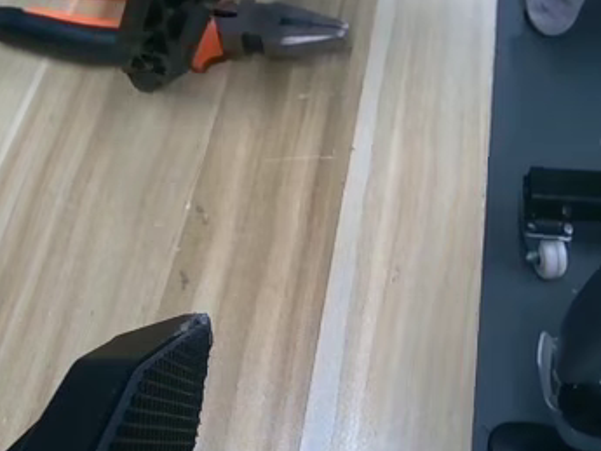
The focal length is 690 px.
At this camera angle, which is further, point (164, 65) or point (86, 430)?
point (164, 65)

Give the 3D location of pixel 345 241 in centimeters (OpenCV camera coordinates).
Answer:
(1.7, 0.6, 25.4)

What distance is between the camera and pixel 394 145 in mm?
273

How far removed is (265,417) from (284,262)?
57mm

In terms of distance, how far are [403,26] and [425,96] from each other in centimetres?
4.0

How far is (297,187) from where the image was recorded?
26.8 cm

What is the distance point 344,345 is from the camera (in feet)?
0.77

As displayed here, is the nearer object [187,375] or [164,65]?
[187,375]

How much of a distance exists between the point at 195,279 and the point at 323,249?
47mm

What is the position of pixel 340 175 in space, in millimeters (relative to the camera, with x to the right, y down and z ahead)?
(16, -19, 269)

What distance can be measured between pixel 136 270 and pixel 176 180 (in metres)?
0.04

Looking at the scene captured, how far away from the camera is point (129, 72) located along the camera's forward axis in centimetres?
28.5

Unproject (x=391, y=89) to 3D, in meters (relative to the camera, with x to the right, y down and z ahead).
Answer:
(0.038, -0.056, 0.287)

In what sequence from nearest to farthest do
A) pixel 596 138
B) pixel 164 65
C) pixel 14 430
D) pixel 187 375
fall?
1. pixel 187 375
2. pixel 14 430
3. pixel 164 65
4. pixel 596 138

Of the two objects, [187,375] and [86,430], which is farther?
[187,375]

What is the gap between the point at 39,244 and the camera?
267mm

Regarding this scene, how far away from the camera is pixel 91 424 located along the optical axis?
6.9 cm

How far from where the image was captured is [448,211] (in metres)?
0.26

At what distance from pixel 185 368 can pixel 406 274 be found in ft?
0.54

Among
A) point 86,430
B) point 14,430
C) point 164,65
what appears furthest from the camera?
point 164,65

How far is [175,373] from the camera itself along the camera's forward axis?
8.7cm

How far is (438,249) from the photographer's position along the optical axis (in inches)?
9.80

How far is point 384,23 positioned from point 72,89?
0.14 meters
